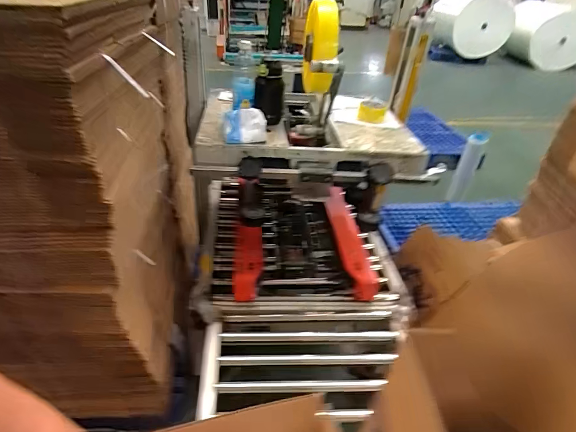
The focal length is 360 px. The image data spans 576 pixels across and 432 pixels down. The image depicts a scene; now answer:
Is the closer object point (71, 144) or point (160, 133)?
point (71, 144)

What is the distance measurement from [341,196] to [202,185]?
67.9 centimetres

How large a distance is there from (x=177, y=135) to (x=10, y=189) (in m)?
0.772

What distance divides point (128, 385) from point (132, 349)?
0.220 meters

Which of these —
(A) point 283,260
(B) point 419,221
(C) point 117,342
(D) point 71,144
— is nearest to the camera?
(D) point 71,144

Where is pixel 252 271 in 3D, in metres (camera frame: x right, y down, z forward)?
(-0.112, 0.174, 1.103)

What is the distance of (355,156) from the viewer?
1.065 metres

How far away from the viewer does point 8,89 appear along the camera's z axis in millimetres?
529

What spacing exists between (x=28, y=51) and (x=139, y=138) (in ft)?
1.630

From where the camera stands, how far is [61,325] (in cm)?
84.3

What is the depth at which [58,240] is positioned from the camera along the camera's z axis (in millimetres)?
721

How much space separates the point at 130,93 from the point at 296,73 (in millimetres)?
750

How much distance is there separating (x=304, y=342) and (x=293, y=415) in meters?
0.633

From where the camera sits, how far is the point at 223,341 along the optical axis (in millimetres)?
1017

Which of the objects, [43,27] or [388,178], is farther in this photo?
[388,178]

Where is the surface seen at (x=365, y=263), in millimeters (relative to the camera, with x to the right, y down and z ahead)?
(256, 157, 1205)

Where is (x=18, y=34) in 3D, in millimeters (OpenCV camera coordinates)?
(-392, -264, 491)

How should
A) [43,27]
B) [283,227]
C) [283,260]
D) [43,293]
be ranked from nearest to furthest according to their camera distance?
[43,27] < [43,293] < [283,260] < [283,227]

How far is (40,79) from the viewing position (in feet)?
1.721

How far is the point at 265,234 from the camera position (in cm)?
143.2

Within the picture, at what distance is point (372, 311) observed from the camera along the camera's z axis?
1150 millimetres

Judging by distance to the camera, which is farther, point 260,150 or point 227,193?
point 227,193

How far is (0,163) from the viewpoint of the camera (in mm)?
620
